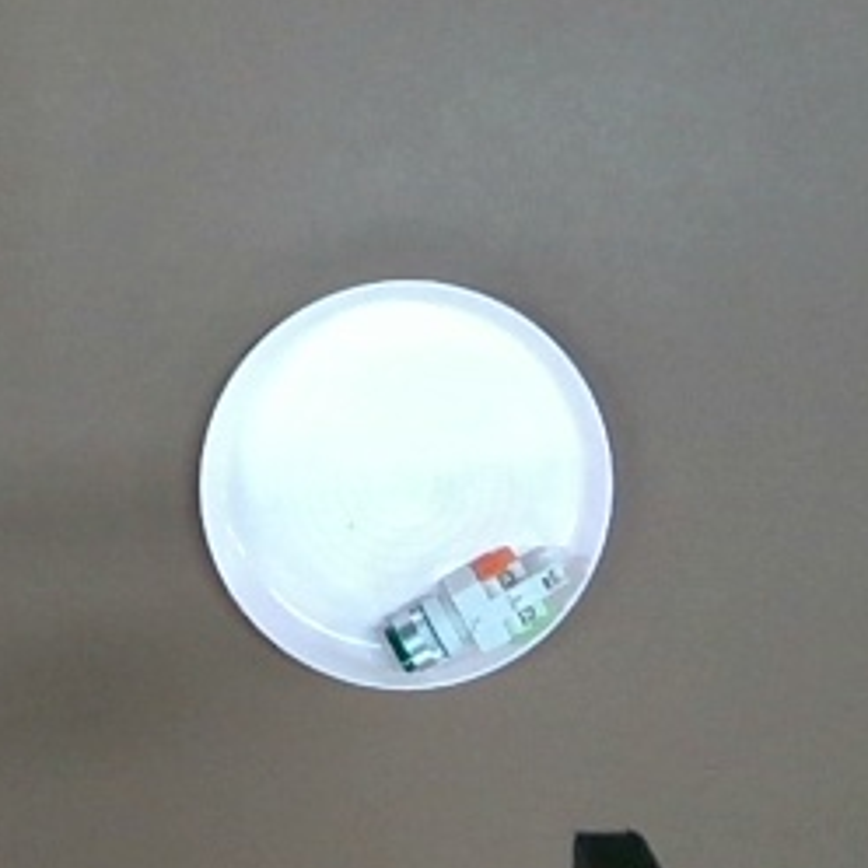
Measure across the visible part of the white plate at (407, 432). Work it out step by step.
Real size ≈ 18.5 cm
Opposite edges: (201, 484), (610, 484)
Apparent size = 610 - 201 = 409 px
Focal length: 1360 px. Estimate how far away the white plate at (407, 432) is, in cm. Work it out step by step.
Distance from the camera = focal length · real size / apparent size = 1360 · 18.5 / 409 = 61.5 cm
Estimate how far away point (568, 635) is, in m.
0.626
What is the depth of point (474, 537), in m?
0.623
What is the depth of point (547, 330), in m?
0.619
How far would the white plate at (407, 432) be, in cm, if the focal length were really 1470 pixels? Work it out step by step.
Distance from the camera = focal length · real size / apparent size = 1470 · 18.5 / 409 = 66.5 cm
